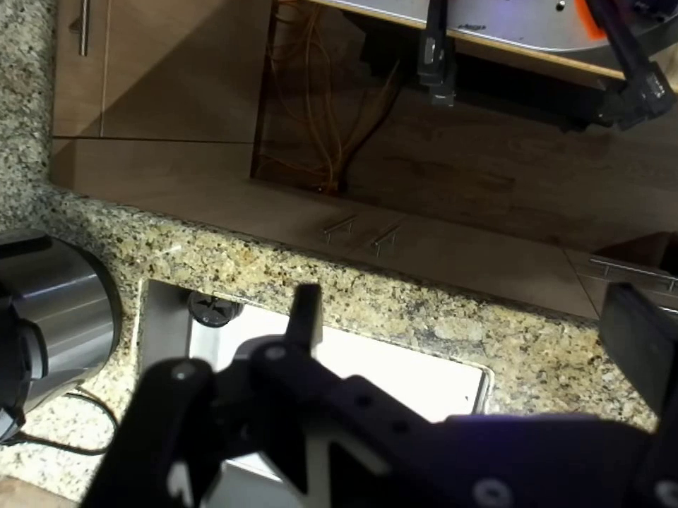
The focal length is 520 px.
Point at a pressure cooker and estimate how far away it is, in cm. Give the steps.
Position in the image: (54, 303)
Edges: (17, 230), (17, 432)
Size in the image = 432 - 230 = 202 px
Actual size ~ 26.2 cm
Distance from the camera = focal length * actual size / size in the image = 520 * 26.2 / 202 = 67.4 cm
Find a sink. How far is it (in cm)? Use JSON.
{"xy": [407, 366], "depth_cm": 79.2}
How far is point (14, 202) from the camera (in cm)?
77.4
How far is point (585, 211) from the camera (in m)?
1.337
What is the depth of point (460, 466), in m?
0.075
